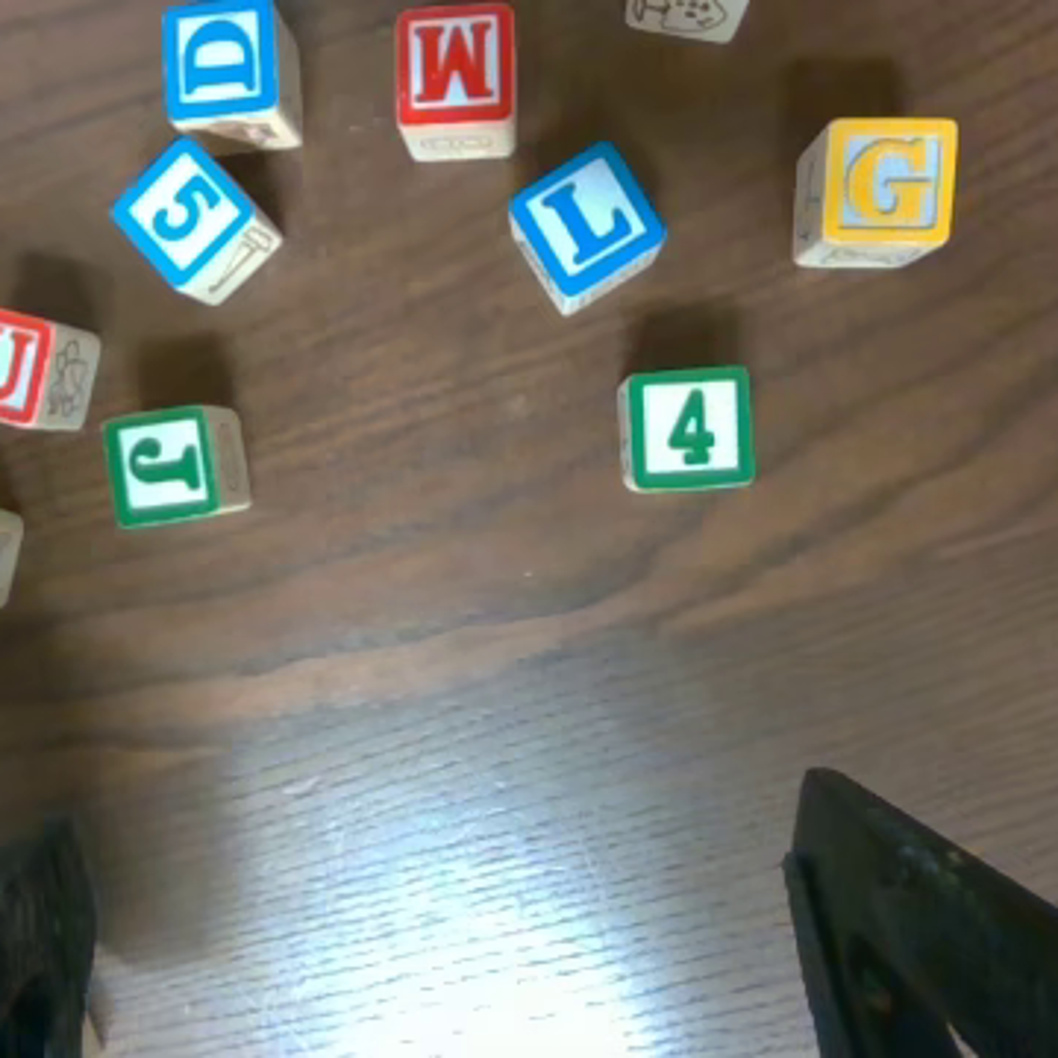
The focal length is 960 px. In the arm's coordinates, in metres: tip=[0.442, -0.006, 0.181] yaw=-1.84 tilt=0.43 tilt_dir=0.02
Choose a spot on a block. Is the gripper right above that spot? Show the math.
Block: pixel (586, 224)
Going straight down, the gripper lands at: (497, 635)
Offset right in the picture ≈ 0.023 m
Offset up in the picture ≈ 0.109 m
Picture right, in the arm's axes = (cos(yaw), sin(yaw)) = (cos(-1.84), sin(-1.84)) = (-0.266, -0.964)
Picture up, in the arm's axes = (-sin(yaw), cos(yaw)) = (0.964, -0.266)
Move = offset right × picture right + offset up × picture up = 0.023 × (-0.266, -0.964) + 0.109 × (0.964, -0.266) = (0.099, -0.051) m
New position = tip + move = (0.442, -0.006) + (0.099, -0.051) = (0.541, -0.057) m
Length of the move = √(0.099² + (-0.051)²) = 0.111 m
Lined up (within 0.02 m)? 0.111 ≥ 0.02, so no
